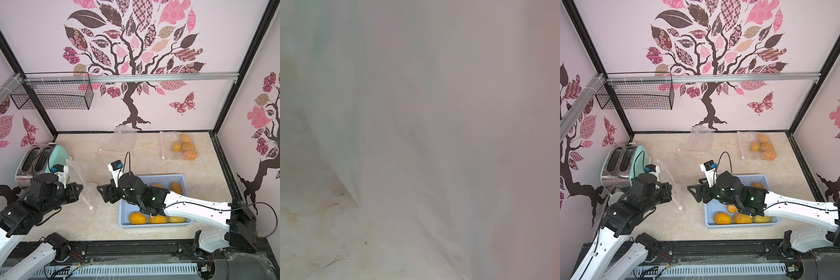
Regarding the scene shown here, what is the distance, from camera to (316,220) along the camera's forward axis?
0.311m

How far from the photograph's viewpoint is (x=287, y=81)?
35.1cm

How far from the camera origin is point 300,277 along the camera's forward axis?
11.57 inches

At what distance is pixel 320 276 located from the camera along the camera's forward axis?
0.969 feet

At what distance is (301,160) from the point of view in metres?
0.327

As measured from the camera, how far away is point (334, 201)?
1.046 feet

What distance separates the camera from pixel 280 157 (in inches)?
12.82

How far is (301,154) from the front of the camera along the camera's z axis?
1.081 feet

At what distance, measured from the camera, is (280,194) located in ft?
1.033
